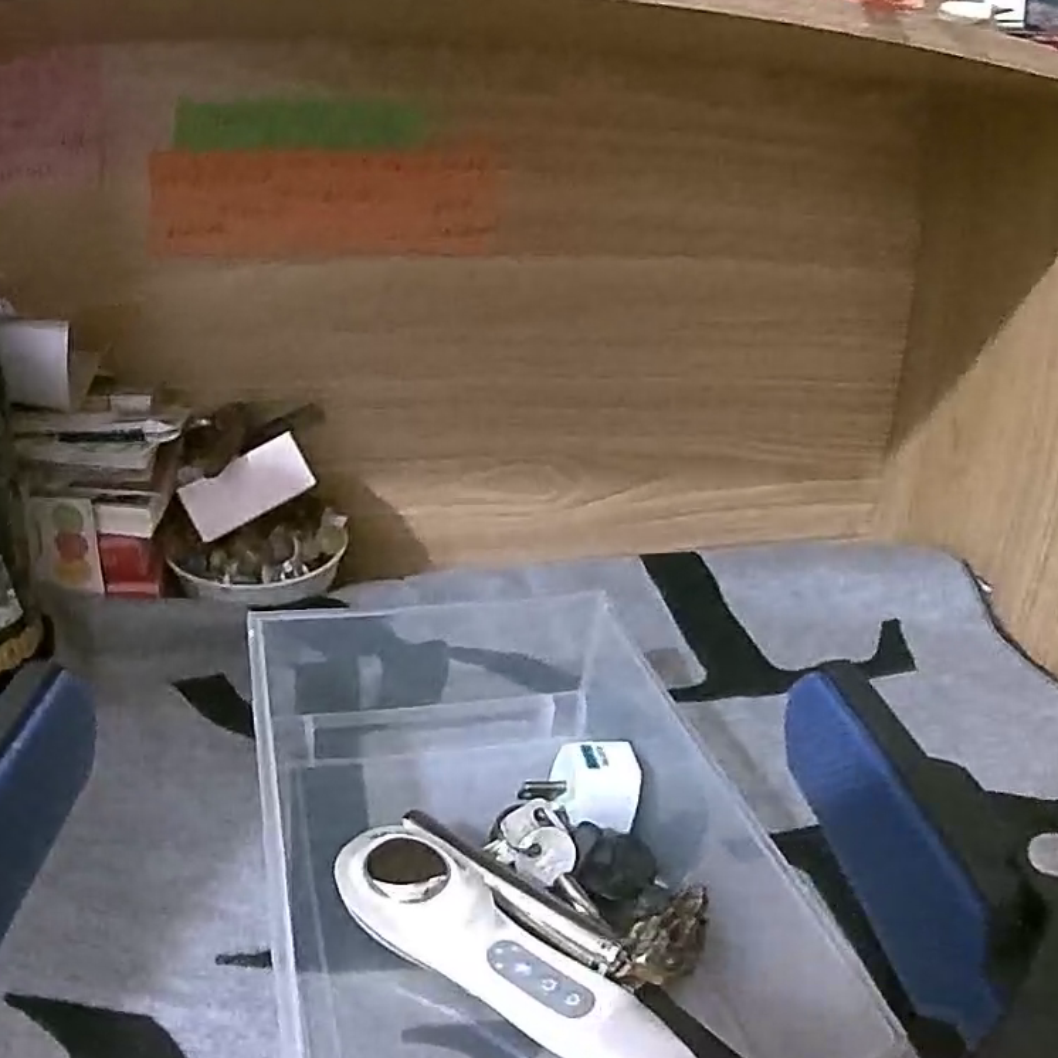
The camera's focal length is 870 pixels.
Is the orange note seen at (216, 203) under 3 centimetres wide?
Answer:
no
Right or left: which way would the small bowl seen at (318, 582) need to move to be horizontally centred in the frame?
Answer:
right
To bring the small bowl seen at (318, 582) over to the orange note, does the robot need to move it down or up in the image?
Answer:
up
